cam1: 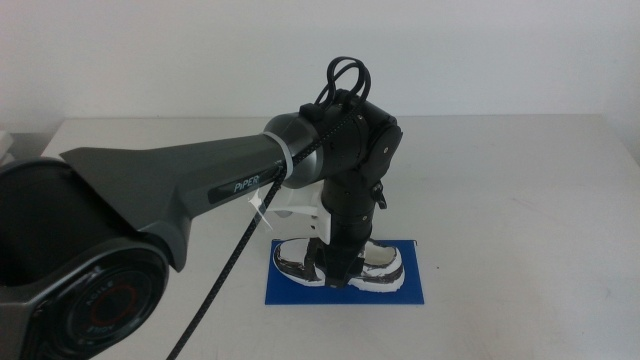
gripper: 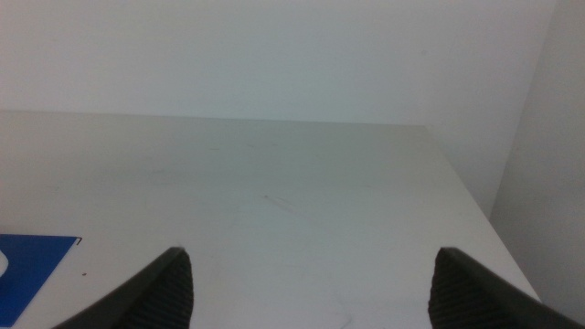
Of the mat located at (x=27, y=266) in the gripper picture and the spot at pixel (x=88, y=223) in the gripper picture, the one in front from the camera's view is the mat located at (x=27, y=266) in the gripper picture.
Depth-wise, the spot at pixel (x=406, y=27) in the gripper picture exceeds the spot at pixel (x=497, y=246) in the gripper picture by 19.6 cm.
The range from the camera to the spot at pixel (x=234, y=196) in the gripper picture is 45.9 cm.
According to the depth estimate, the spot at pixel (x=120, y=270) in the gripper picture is 34.8 cm from the camera.
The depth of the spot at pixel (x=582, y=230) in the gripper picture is 51.6 cm.
